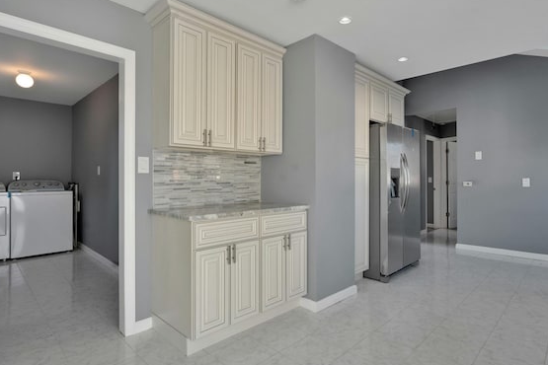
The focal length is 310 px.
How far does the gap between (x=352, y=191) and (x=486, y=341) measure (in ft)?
5.24

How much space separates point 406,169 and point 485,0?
74.9 inches

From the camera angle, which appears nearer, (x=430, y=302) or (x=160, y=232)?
(x=160, y=232)

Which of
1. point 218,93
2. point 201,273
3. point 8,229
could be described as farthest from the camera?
point 8,229

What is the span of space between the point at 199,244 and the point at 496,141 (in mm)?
4904

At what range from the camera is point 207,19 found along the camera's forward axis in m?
2.40

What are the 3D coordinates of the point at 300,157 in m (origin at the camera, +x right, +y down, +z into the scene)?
(0.25, -0.23, 2.88)

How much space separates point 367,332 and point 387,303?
26.3 inches

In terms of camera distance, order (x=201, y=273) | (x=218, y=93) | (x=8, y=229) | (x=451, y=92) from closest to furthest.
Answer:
(x=201, y=273) < (x=218, y=93) < (x=8, y=229) < (x=451, y=92)

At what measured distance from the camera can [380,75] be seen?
385 cm

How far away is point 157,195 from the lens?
249 centimetres

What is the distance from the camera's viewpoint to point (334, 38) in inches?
113

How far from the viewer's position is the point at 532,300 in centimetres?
296

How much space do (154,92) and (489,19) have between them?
2.77 metres

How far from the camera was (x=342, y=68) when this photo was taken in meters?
3.06

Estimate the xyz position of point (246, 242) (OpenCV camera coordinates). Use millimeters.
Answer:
(-207, 447, 2314)

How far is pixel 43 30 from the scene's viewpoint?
6.44 ft

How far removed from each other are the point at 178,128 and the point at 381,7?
5.86 feet

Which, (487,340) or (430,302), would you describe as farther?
(430,302)

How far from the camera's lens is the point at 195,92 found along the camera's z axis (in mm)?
2373

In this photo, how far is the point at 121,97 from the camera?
2340mm

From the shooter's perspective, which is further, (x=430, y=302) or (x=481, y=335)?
(x=430, y=302)

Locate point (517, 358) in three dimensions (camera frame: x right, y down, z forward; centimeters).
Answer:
(157, 114, 198)
